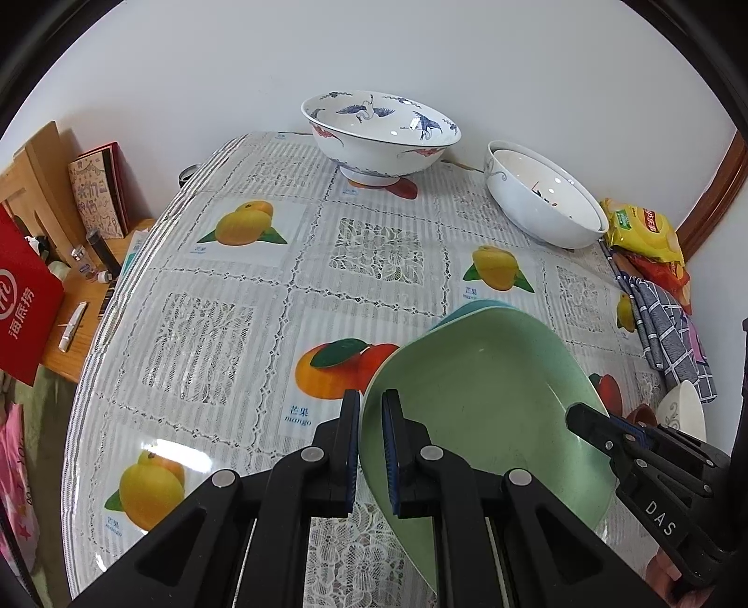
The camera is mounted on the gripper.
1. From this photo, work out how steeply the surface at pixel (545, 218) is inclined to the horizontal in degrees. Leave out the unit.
70
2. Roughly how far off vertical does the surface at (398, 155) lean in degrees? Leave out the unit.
22
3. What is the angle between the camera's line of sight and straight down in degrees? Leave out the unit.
35
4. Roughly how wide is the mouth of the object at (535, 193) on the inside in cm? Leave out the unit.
19
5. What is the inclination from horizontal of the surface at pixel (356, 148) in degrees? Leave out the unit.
67
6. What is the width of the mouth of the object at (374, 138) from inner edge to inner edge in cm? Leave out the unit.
17
